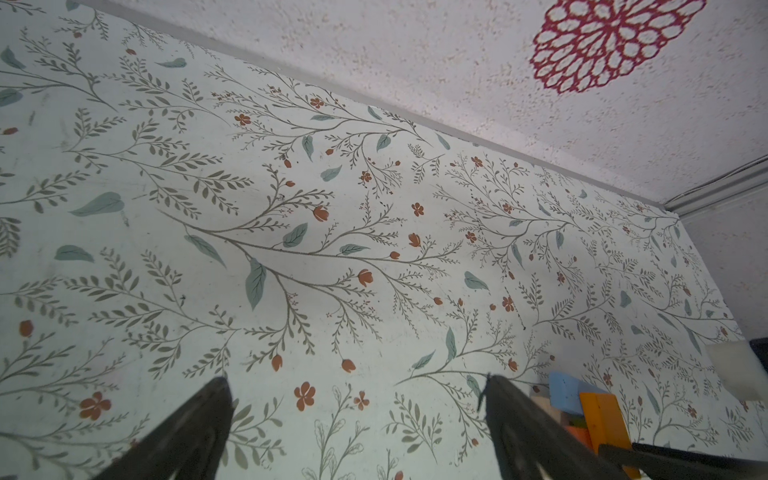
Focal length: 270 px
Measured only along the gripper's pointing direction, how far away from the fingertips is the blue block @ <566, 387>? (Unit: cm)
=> Roughly 10.2 cm.
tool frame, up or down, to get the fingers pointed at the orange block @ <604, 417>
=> For pointing at the orange block @ <604, 417>, the required vertical shift in the gripper frame is down.
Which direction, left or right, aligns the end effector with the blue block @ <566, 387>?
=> For the blue block @ <566, 387>, it's right.
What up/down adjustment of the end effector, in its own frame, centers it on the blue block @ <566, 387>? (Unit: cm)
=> The gripper's vertical error to the blue block @ <566, 387>, expressed in its own frame, is 14.2 cm down.
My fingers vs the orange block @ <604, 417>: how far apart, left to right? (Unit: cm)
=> 21.1 cm to the right to line up with the orange block @ <604, 417>.
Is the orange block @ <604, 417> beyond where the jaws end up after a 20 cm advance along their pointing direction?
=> Nope
